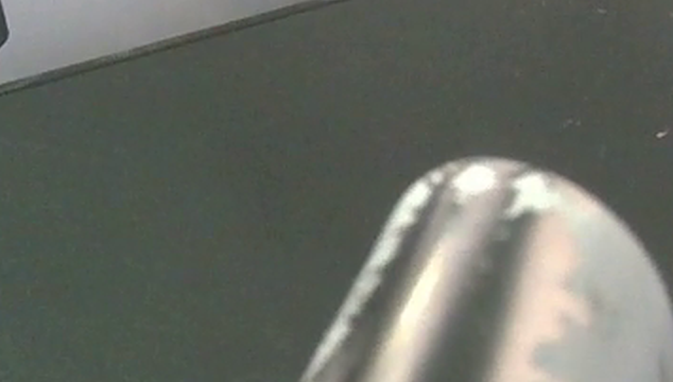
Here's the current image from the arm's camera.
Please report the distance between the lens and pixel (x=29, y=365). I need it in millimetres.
about 331 mm

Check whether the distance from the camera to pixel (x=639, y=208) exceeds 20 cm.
yes

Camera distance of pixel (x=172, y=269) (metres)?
about 0.360 m

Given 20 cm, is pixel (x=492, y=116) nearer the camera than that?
no

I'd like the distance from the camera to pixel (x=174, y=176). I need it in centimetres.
about 40.1 cm

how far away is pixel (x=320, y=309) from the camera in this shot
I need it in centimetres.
about 33.9 cm

